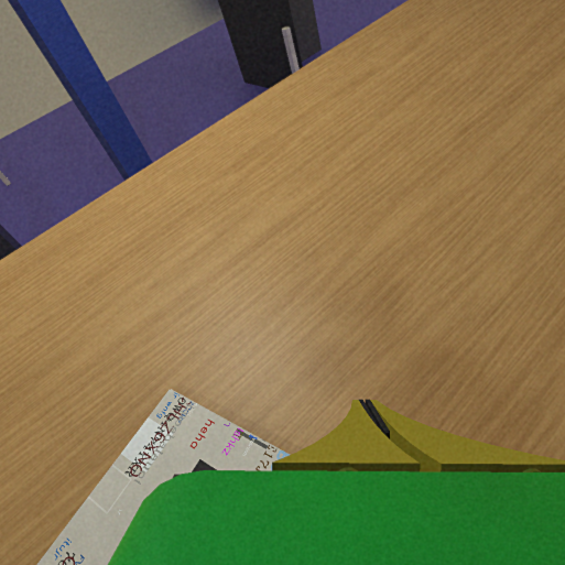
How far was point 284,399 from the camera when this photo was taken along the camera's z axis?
0.289 meters

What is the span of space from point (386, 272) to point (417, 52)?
439 mm

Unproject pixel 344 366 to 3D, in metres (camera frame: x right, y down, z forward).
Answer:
(0.045, 0.061, 0.294)

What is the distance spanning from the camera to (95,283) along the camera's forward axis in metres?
0.435

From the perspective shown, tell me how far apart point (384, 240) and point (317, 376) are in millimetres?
143

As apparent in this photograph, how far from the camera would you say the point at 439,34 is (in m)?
0.621

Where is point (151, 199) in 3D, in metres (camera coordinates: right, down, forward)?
(-0.167, -0.105, 0.519)

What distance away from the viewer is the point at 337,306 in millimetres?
330

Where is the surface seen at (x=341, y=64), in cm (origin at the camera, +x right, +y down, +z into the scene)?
(9.5, -34.6, 64.2)

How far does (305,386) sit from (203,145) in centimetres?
41.5

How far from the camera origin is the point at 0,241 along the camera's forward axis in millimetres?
1656

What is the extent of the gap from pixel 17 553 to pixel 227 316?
21.1 cm

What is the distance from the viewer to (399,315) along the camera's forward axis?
31.0 cm

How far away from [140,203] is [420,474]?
0.512 metres

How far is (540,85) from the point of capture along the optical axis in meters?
0.462

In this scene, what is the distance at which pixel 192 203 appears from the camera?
19.25 inches

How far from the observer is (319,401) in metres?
0.281

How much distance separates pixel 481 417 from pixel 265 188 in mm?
324
